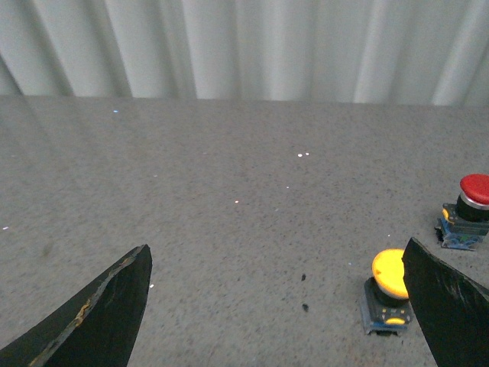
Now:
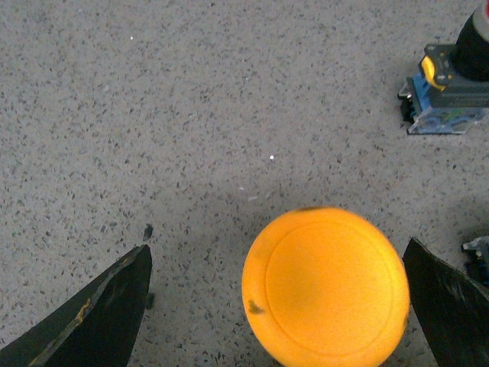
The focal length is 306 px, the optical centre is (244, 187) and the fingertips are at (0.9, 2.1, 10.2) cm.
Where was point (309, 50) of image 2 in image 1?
[382, 201]
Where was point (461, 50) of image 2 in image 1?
[458, 207]
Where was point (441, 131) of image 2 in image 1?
[461, 247]
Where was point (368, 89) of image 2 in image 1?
[417, 222]
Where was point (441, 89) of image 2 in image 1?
[452, 223]
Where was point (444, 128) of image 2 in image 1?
[462, 245]
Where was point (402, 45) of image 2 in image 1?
[435, 202]
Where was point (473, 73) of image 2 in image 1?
[466, 217]
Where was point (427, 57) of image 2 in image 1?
[444, 209]
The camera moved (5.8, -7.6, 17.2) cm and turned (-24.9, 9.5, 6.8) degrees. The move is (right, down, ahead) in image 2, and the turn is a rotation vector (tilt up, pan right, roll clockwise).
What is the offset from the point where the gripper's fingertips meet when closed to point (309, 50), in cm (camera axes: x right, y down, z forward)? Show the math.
In image 1: (382, 201)
Lens distortion: small
Without the rotation = (382, 201) rotated by (24.9, -9.5, -6.8) degrees = (326, 50)
Shift in x = 326 - 309 = 17 px
Pixels from centre = 326 - 244 = 82 px
Depth = (focal length * move right - pixels from centre * move ahead) / shift = (306 * 5.8 - 82 * 17.2) / 17 = (1774.8 - 1410.4) / 17 = 364.4 / 17 = 21.4 cm
Right of the camera = (x - centre x) * depth / focal length = (309 - 244) * 21.4 / 306 = 4.5 cm
Down from the camera = (y - centre y) * depth / focal length = (50 - 187) * 21.4 / 306 = -9.6 cm
From the fingertips = (right, down, depth) - fingertips = (4.5, -9.6, 21.4) - (0.9, 2.1, 10.2) = (3.6, -11.7, 11.2) cm
Would closing now pinch that exact spot? no
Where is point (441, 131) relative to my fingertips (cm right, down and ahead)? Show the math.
In image 1: (461, 247)
Lens distortion: small
Without the rotation = (461, 247) rotated by (24.9, -9.5, -6.8) degrees = (394, 91)
Shift in x = 394 - 441 = -47 px
Pixels from centre = 394 - 244 = 150 px
Depth = (focal length * move right - pixels from centre * move ahead) / shift = (306 * 5.8 - 150 * 17.2) / (-47) = (1774.8 - 2580) / (-47) = -805.2 / (-47) = 17.1 cm
Right of the camera = (x - centre x) * depth / focal length = (441 - 244) * 17.1 / 306 = 11.0 cm
Down from the camera = (y - centre y) * depth / focal length = (131 - 187) * 17.1 / 306 = -3.1 cm
From the fingertips = (right, down, depth) - fingertips = (11.0, -3.1, 17.1) - (0.9, 2.1, 10.2) = (10.1, -5.2, 6.9) cm
Would closing now pinch that exact spot? no
